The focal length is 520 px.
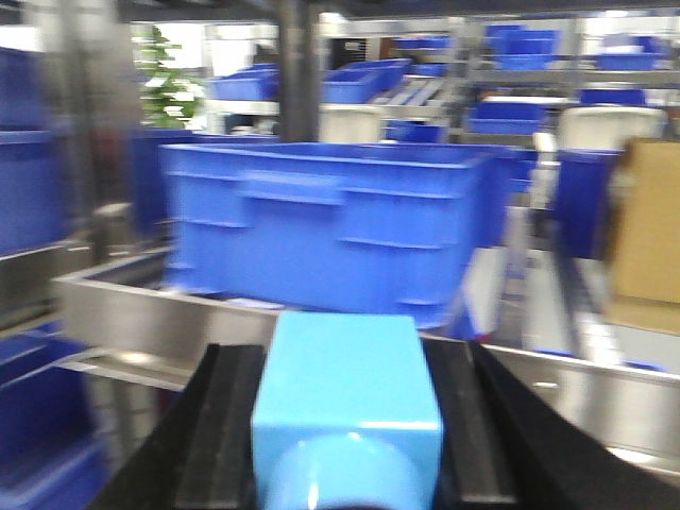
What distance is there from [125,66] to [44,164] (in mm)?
179

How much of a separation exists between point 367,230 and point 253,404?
16.63 inches

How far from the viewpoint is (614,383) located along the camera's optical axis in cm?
44.1

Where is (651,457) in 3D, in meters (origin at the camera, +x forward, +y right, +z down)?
(0.443, 0.264, 0.184)

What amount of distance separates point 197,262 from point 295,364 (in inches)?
19.91

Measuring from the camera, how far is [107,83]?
0.631m

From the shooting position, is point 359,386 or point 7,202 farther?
point 7,202

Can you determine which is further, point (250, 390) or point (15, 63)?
point (15, 63)

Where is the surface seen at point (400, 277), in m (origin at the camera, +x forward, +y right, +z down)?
(0.513, 0.060, 0.038)

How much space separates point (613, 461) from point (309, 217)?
0.463 meters

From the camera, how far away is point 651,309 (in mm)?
585

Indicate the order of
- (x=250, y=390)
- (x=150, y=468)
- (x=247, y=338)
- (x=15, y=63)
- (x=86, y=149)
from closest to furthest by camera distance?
(x=150, y=468)
(x=250, y=390)
(x=247, y=338)
(x=86, y=149)
(x=15, y=63)

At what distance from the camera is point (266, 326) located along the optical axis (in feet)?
1.708

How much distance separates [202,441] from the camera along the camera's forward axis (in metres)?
0.079

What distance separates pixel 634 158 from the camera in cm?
56.0

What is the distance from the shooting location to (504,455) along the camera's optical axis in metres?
0.079

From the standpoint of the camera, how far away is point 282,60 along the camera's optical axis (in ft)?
3.190

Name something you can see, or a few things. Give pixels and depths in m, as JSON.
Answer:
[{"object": "pale-blue block", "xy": [345, 361], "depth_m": 0.097}, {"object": "blue bin", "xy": [329, 228], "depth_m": 0.524}]
